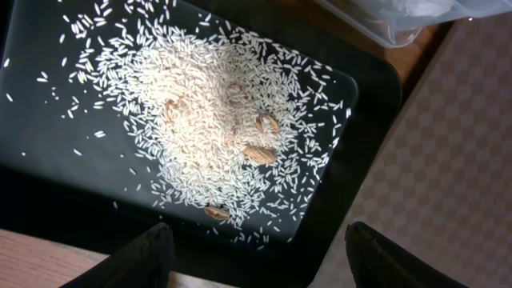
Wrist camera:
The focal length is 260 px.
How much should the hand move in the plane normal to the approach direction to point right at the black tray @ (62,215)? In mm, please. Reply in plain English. You'd move 138mm to the left and 53mm down.
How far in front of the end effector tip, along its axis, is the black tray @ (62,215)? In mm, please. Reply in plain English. 70mm forward.
